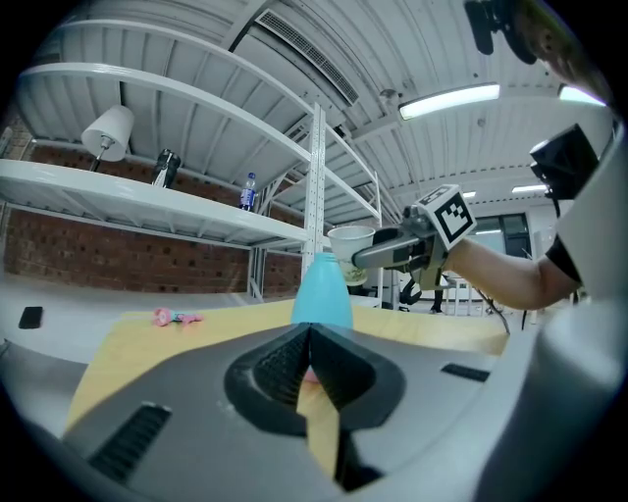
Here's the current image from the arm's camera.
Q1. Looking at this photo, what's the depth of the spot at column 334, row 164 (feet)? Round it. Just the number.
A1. 4

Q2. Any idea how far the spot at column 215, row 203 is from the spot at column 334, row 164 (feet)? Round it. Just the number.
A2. 4

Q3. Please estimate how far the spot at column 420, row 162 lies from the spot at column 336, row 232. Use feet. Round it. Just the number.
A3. 11

